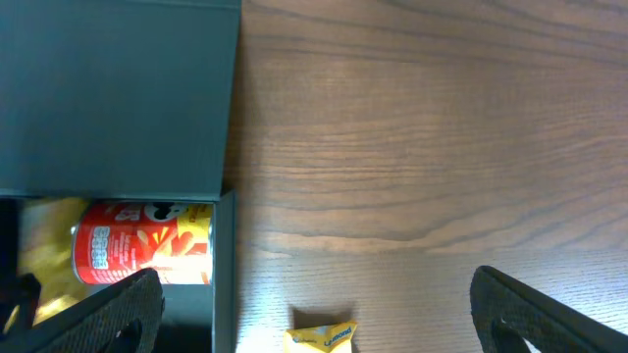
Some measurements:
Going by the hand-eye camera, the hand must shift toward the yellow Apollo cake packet down.
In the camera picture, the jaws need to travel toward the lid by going up.
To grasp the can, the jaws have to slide left.
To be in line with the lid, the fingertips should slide 6.2 in left.
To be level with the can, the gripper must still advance 4.8 in.
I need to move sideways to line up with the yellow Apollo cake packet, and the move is 0.5 in right.
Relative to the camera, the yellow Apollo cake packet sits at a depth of 12.0 in.
